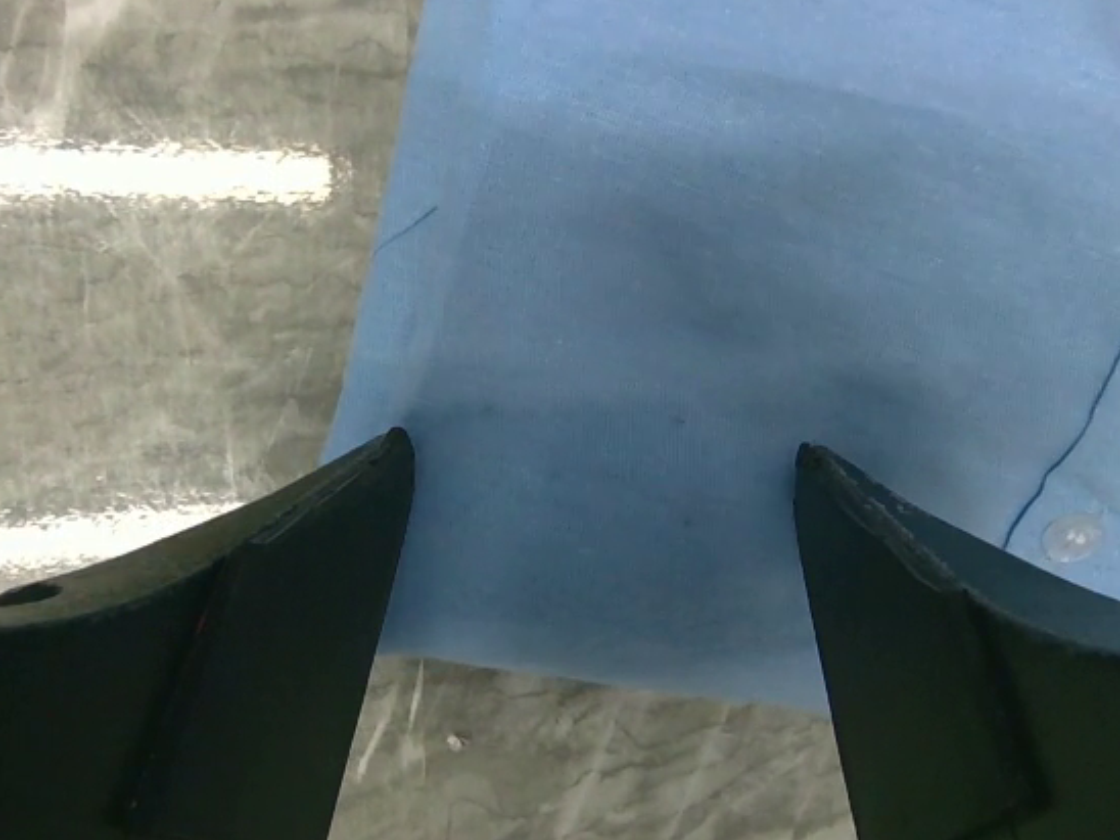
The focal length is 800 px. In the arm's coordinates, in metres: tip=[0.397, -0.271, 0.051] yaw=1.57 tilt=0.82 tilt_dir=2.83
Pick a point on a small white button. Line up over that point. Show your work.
Small white button: at (1074, 536)
Going straight down, the gripper lands at: (580, 440)
Offset right in the picture ≈ 0.110 m
Offset up in the picture ≈ -0.023 m
Picture right, in the arm's axes = (cos(yaw), sin(yaw)) = (cos(1.57), sin(1.57)) = (0.001, 1.000)
Picture up, in the arm's axes = (-sin(yaw), cos(yaw)) = (-1.000, 0.001)
Move = offset right × picture right + offset up × picture up = 0.110 × (0.001, 1.000) + (-0.023) × (-1.000, 0.001) = (0.023, 0.110) m
Target = tip + move = (0.397, -0.271) + (0.023, 0.110) = (0.420, -0.161) m
Length of the move = √(0.023² + 0.110²) = 0.112 m
Lined up before moving (within 0.02 m)? 0.112 ≥ 0.02, so no
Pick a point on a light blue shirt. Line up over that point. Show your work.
Light blue shirt: at (888, 164)
Going straight down, the gripper lands at: (580, 440)
Offset right in the picture ≈ 0.059 m
Offset up in the picture ≈ 0.057 m
Picture right, in the arm's axes = (cos(yaw), sin(yaw)) = (cos(1.57), sin(1.57)) = (0.001, 1.000)
Picture up, in the arm's axes = (-sin(yaw), cos(yaw)) = (-1.000, 0.001)
Move = offset right × picture right + offset up × picture up = 0.059 × (0.001, 1.000) + 0.057 × (-1.000, 0.001) = (-0.057, 0.059) m
Target = tip + move = (0.397, -0.271) + (-0.057, 0.059) = (0.340, -0.212) m
Length of the move = √((-0.057)² + 0.059²) = 0.082 m
Lined up before moving (within 0.02 m)? 0.082 ≥ 0.02, so no
